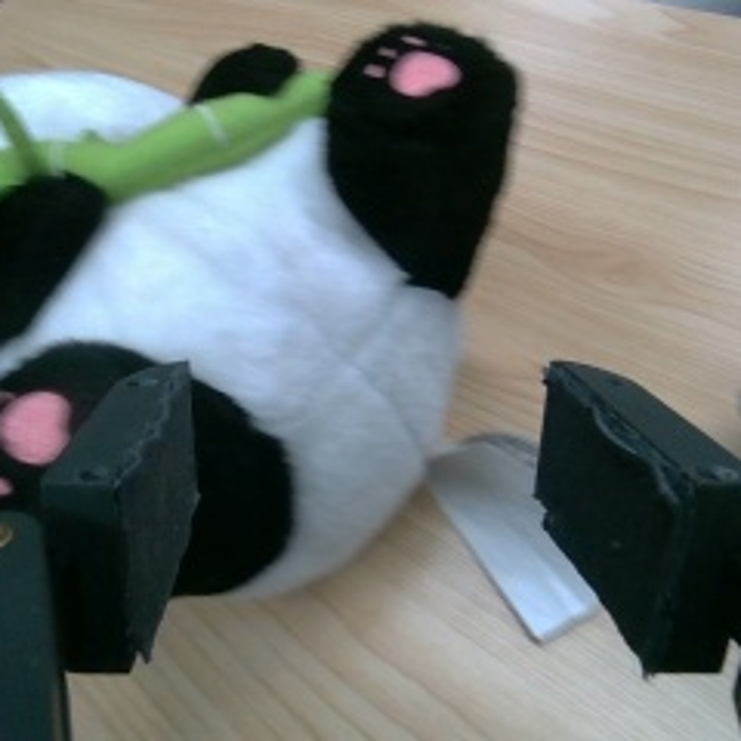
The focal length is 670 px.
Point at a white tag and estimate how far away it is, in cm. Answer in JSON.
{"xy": [486, 470], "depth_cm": 22.3}
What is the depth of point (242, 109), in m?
0.180
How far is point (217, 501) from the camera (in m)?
0.147
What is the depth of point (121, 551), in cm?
6.9
